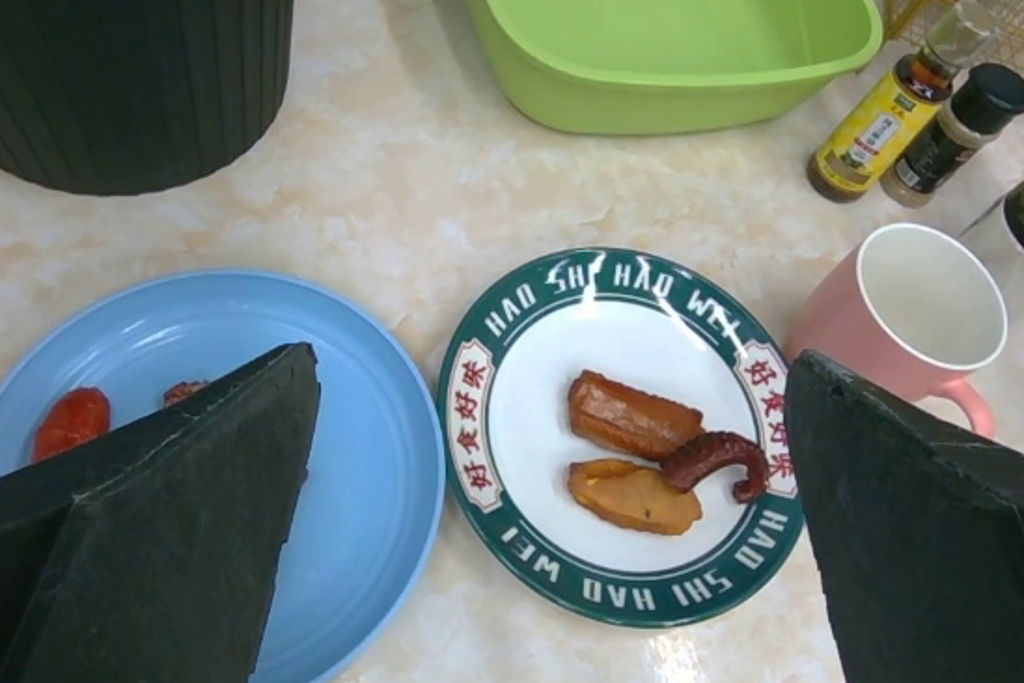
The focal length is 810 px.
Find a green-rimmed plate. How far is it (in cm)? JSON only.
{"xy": [614, 312], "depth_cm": 45.7}
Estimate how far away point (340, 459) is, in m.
0.38
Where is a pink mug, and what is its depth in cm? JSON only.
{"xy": [944, 316], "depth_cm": 42.3}
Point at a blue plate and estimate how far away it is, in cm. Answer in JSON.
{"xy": [185, 325], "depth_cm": 39.1}
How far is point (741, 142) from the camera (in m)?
0.56
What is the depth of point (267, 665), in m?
0.32
